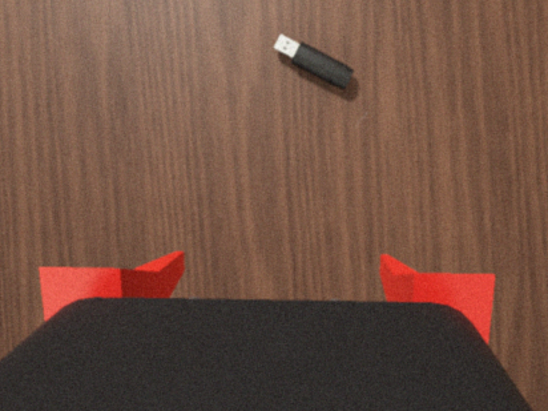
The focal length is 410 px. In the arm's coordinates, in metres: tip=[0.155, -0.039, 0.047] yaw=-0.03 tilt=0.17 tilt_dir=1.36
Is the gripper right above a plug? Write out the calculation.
Plug: pixel (315, 61)
Going straight down, the gripper lands at: (288, 228)
Gap right in the picture ≈ 0.013 m
Gap up in the picture ≈ 0.092 m
Picture right, in the arm's axes = (cos(yaw), sin(yaw)) = (cos(-0.03), sin(-0.03)) = (1.000, -0.030)
Picture up, in the arm's axes = (-sin(yaw), cos(yaw)) = (0.030, 1.000)
Move = gap right × picture right + gap up × picture up = 0.013 × (1.000, -0.030) + 0.092 × (0.030, 1.000) = (0.016, 0.092) m
Goal = tip + move = (0.155, -0.039) + (0.016, 0.092) = (0.171, 0.053) m
Length of the move = √(0.016² + 0.092²) = 0.093 m
Lined up (within 0.02 m)? 0.093 ≥ 0.02, so no
